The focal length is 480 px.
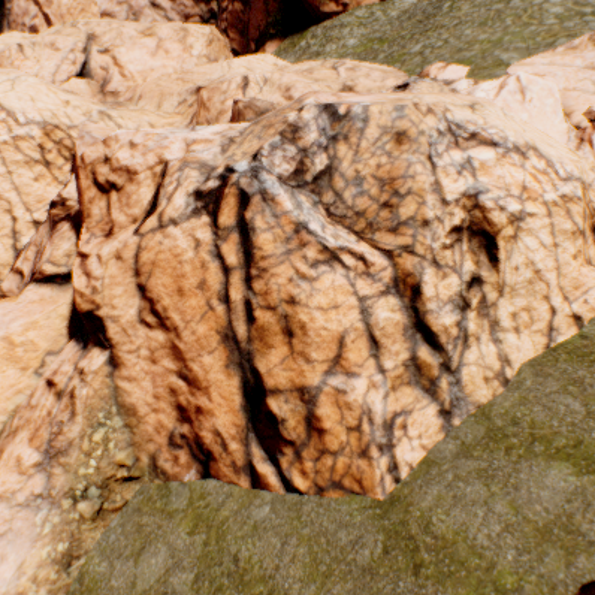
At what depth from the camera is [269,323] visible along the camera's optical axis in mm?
11517

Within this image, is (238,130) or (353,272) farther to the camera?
(238,130)

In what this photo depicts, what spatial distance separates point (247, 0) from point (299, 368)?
54.0 m

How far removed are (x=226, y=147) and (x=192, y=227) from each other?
115 inches

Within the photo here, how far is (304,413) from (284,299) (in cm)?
267

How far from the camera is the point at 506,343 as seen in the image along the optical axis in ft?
38.6

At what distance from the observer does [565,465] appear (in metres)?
9.65

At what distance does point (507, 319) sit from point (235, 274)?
6.75 m

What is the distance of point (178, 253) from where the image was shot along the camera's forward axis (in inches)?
495

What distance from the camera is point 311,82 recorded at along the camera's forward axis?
1018 inches

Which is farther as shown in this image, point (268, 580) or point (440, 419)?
point (440, 419)

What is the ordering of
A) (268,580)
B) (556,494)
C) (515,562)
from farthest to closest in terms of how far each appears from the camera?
(268,580)
(556,494)
(515,562)

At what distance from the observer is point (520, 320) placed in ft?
38.9

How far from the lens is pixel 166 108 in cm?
3198

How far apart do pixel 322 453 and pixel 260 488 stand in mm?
2075

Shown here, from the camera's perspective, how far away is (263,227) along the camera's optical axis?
11.4m

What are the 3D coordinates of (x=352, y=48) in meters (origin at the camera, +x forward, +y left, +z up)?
(39.61, -4.69, 21.55)

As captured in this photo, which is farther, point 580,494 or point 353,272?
point 353,272

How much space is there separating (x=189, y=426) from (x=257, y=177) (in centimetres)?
683

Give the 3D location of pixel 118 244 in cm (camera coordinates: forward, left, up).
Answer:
(1349, 510, 156)

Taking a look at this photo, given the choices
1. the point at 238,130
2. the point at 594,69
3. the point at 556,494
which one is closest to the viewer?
the point at 556,494

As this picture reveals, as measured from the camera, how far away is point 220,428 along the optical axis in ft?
41.2

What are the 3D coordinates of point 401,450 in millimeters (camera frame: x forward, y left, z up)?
(10961, -2290, -3339)
